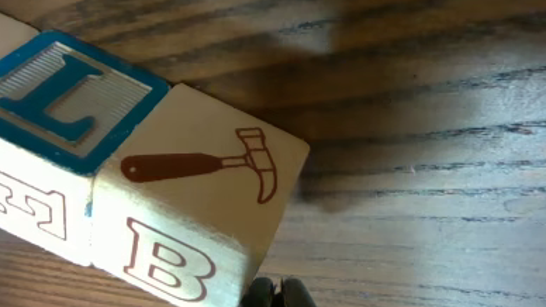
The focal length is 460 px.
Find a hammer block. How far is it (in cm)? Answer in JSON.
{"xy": [186, 214], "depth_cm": 7.5}
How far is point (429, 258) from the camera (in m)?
0.104
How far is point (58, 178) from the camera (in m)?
0.077
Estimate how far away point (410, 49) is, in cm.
7.5
